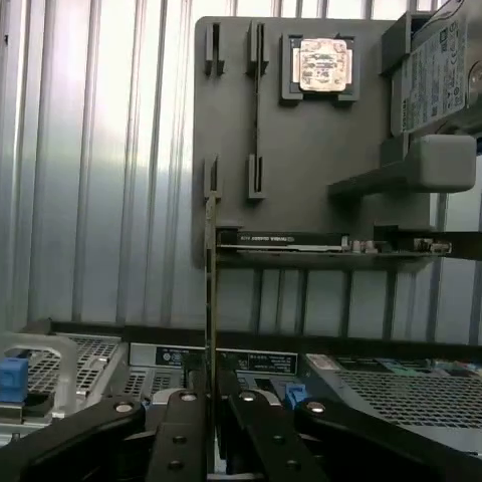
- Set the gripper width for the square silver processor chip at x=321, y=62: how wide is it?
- Approximately 4.8 cm
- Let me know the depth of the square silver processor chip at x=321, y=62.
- Approximately 32.5 cm
